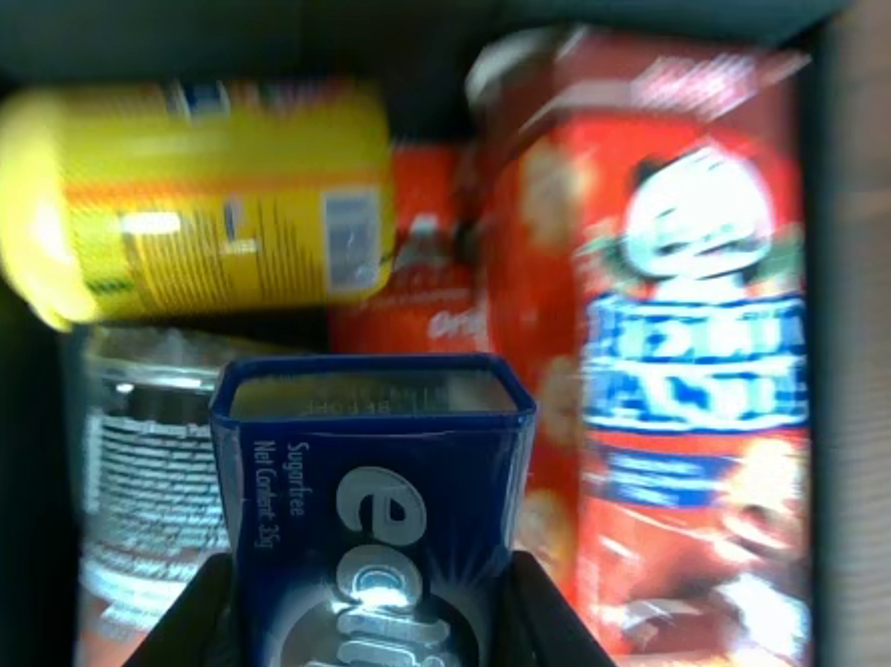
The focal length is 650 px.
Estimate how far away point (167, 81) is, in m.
0.15
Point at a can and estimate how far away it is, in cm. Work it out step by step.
Pixel: (187, 199)
Endpoints: (179, 85), (191, 313)
Size in the image = √((191 - 179)² + (313 - 85)²) = 228 px
Real size ≈ 5.3 cm
Distance = focal length × real size / size in the image = 650 × 5.3 / 228 = 15.1 cm
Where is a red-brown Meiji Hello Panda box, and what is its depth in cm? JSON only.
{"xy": [645, 207], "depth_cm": 13.0}
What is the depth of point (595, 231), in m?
0.13
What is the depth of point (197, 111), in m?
0.15
